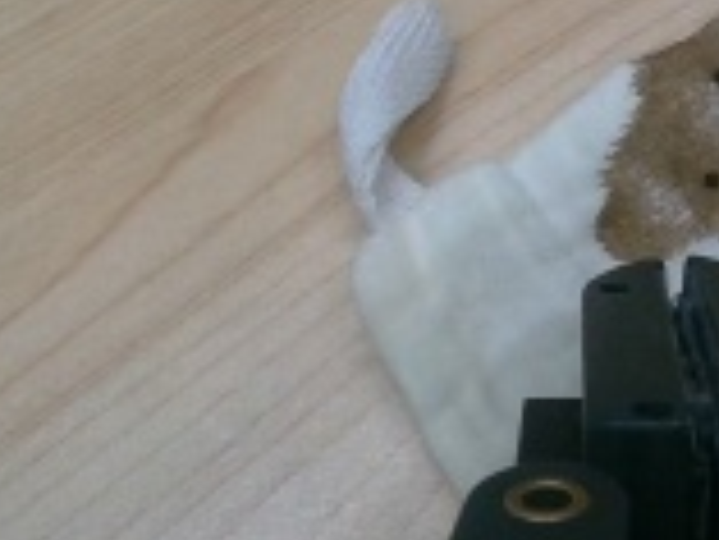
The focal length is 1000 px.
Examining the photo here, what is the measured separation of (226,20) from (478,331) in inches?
2.40

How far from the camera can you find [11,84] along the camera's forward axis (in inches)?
6.04

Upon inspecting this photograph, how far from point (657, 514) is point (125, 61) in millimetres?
104

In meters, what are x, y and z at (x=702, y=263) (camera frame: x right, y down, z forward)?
(0.040, -0.001, 0.112)

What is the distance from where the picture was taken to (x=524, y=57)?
134 millimetres

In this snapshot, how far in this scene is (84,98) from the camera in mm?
149

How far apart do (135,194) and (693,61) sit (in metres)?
0.074

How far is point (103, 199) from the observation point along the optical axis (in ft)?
0.461

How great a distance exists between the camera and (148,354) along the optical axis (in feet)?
0.420

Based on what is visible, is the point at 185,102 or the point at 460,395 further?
the point at 185,102

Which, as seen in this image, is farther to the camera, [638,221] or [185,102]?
[185,102]

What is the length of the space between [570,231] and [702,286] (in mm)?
27

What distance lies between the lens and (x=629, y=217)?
119 mm

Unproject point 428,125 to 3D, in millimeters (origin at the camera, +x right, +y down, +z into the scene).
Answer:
(9, -19, 133)

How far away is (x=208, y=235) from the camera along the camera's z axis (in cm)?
13.4

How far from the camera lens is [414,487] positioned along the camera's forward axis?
11.1 cm

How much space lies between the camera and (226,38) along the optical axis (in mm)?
148

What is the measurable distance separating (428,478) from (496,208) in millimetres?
35

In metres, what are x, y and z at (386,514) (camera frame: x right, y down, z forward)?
(0.003, 0.027, 0.110)
